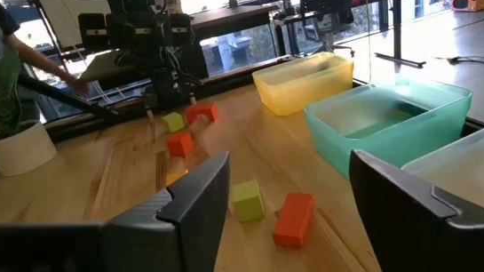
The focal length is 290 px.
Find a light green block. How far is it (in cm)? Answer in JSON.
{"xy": [247, 201], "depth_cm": 31.7}
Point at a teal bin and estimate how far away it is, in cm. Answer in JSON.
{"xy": [411, 122], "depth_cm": 32.7}
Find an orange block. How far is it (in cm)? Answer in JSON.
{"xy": [294, 218], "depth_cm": 29.8}
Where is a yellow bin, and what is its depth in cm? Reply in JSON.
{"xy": [298, 82], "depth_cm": 53.0}
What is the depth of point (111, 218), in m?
0.376
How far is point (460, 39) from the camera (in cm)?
365.7
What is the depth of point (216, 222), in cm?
8.6
